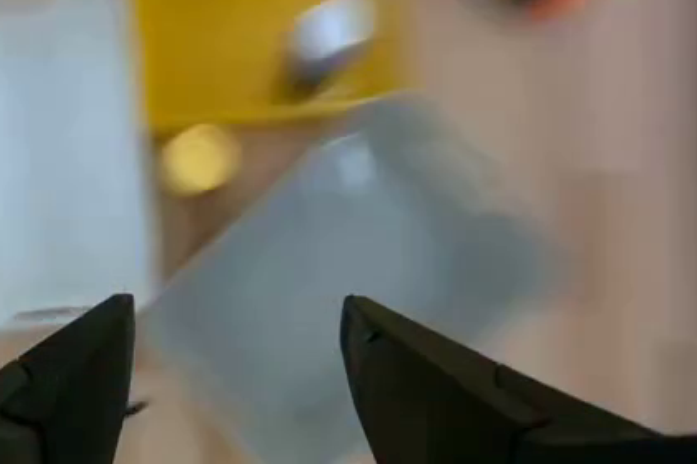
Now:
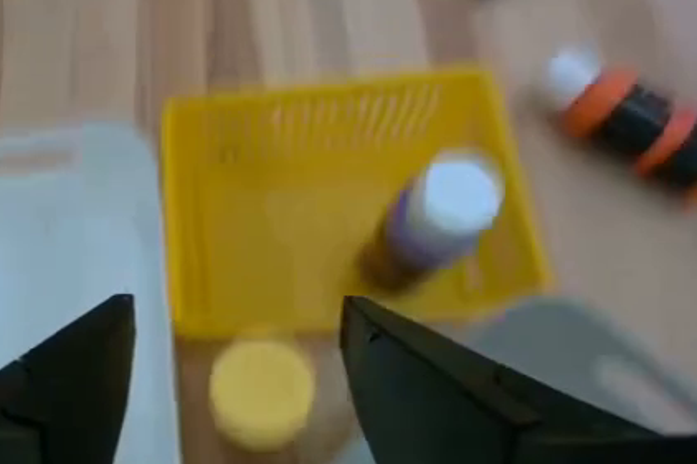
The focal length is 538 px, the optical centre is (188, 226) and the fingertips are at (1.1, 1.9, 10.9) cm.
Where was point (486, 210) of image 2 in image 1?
[368, 27]
